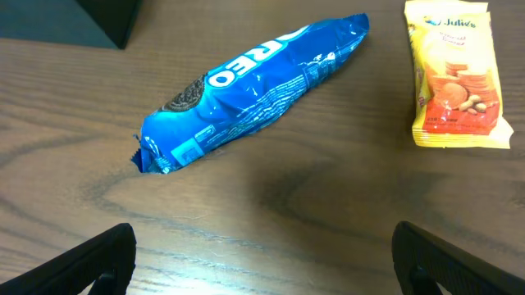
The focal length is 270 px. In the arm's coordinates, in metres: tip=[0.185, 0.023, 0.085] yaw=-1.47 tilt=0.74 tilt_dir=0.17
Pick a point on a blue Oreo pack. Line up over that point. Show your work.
Blue Oreo pack: pixel (239, 97)
Where the gripper would land: (268, 238)
Offset right in the image ≈ -0.018 m
Offset up in the image ≈ 0.090 m
Image right, in the arm's axes = (cos(yaw), sin(yaw)) = (cos(-1.47), sin(-1.47)) = (0.101, -0.995)
Image up, in the arm's axes = (-sin(yaw), cos(yaw)) = (0.995, 0.101)
Move = offset right * image right + offset up * image up = -0.018 * (0.101, -0.995) + 0.090 * (0.995, 0.101) = (0.088, 0.027) m
Target = tip + move = (0.185, 0.023) + (0.088, 0.027) = (0.273, 0.050) m
Distance to move = sqrt(0.088^2 + 0.027^2) = 0.092 m
Lined up before moving (within 0.02 m)? 0.092 >= 0.02, so no
